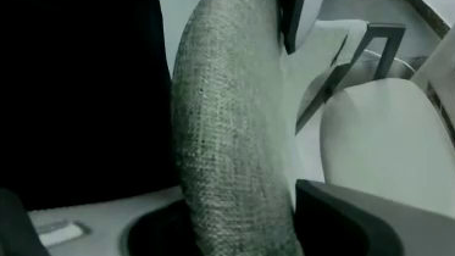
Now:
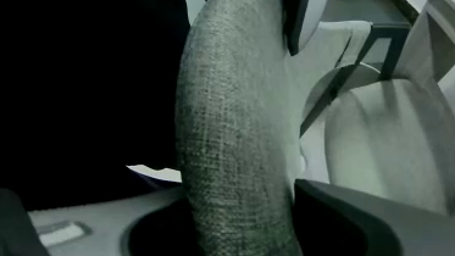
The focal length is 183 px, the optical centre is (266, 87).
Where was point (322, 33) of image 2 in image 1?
moved
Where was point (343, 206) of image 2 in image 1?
on the gripper
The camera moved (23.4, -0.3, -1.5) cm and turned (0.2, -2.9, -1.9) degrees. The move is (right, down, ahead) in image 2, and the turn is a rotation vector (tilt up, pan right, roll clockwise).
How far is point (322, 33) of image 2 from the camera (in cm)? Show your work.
In image 1: it moved, so can't triangulate
Depth by eye ≈ 18.4 cm
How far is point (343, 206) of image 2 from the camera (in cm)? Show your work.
In image 1: it moves with the camera, so can't triangulate
Depth by eye ≈ 6.0 cm
